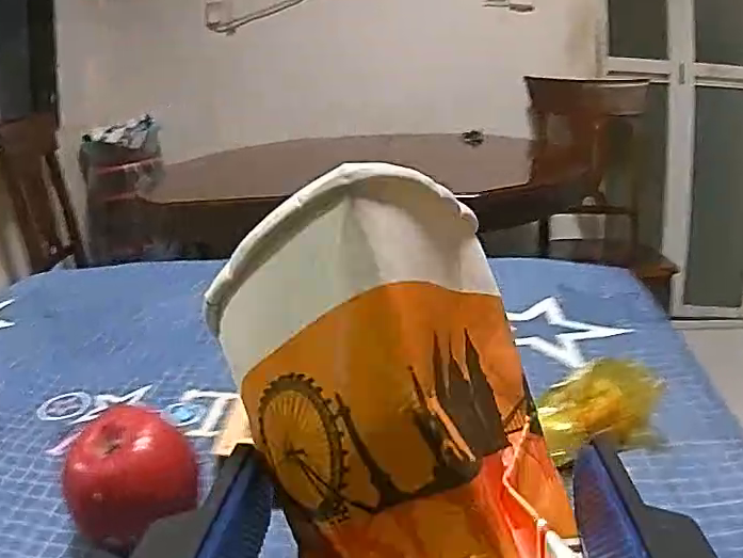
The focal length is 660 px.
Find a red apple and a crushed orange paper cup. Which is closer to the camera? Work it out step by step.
Red apple: pixel (131, 469), depth ~ 28.9 cm
Crushed orange paper cup: pixel (356, 315), depth ~ 10.7 cm
Comparison: 10.7 < 28.9
Answer: crushed orange paper cup
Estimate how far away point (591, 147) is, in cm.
201.3
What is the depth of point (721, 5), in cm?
201.2
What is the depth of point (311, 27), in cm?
212.4
